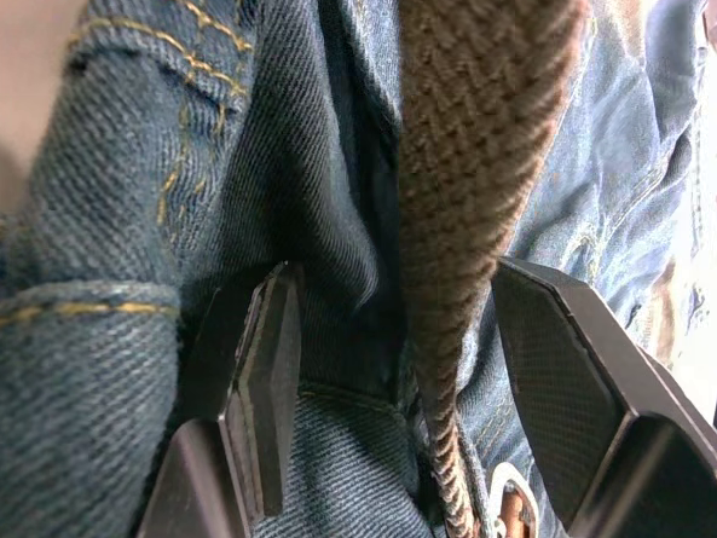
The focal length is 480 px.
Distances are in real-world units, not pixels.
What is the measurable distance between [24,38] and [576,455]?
0.332ft

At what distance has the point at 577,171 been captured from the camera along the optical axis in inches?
6.92

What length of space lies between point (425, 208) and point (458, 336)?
0.021 m

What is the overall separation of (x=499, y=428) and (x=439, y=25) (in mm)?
104

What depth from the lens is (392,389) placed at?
0.354 ft

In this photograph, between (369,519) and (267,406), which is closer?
(267,406)

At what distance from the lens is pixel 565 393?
67 mm

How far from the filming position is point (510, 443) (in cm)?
13.1

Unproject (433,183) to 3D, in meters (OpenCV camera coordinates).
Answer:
(0.011, -0.012, 0.069)

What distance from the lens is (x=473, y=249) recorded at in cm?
6.7

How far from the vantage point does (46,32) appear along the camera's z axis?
2.91 inches

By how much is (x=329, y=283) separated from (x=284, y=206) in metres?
0.018

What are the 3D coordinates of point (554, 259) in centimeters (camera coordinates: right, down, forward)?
(6.3, -0.3, 15.3)

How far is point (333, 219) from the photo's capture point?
3.61 inches

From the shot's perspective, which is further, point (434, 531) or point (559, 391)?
point (434, 531)

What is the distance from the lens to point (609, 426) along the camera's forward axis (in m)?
0.057

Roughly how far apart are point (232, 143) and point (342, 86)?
35 mm

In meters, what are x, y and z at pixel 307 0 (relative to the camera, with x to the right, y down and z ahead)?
(-0.008, -0.044, 0.078)

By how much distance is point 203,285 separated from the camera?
0.081m

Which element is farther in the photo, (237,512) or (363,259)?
(363,259)

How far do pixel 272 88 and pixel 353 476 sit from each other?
2.89 inches
